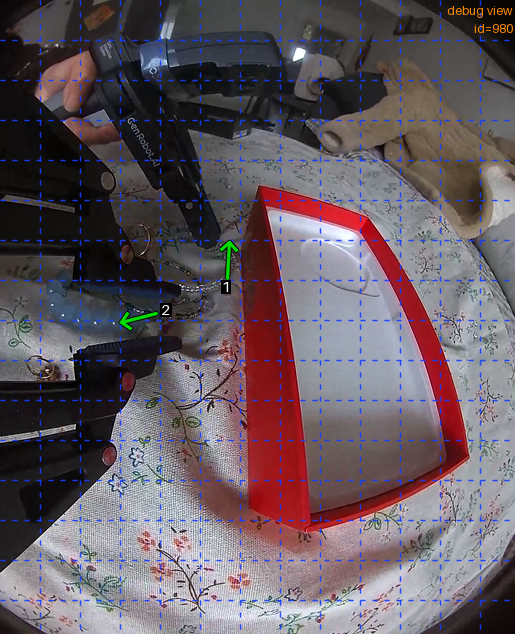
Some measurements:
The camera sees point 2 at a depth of 119 mm.
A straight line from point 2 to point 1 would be 108 mm long.
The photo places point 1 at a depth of 188 mm.
